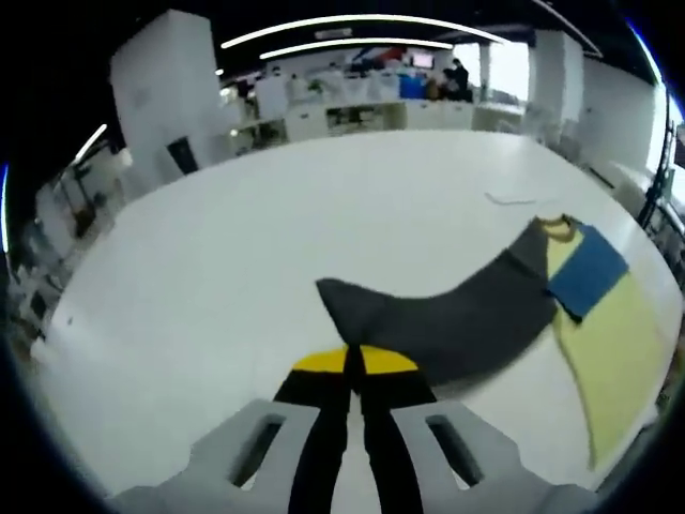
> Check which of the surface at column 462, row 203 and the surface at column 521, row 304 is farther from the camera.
surface at column 462, row 203
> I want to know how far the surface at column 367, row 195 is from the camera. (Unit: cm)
46.0
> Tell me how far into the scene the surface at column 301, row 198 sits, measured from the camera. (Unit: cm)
48.2
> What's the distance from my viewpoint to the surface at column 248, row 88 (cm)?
351.9
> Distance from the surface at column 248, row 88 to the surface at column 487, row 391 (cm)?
539.7
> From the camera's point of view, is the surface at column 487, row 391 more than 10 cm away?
yes
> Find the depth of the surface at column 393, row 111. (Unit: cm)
224.9
